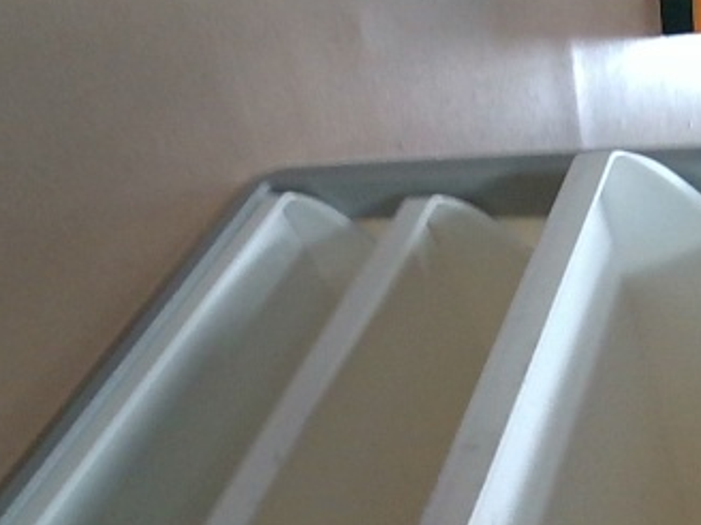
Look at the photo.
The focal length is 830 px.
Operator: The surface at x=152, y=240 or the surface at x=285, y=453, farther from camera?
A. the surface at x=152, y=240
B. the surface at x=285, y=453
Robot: A. the surface at x=152, y=240
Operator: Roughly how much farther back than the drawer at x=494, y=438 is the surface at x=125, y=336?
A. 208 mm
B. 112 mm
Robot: B. 112 mm
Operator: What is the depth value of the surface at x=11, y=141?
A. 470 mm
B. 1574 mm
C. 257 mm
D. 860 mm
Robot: C. 257 mm
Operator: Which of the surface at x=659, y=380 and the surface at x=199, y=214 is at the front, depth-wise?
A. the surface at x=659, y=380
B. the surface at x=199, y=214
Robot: A. the surface at x=659, y=380
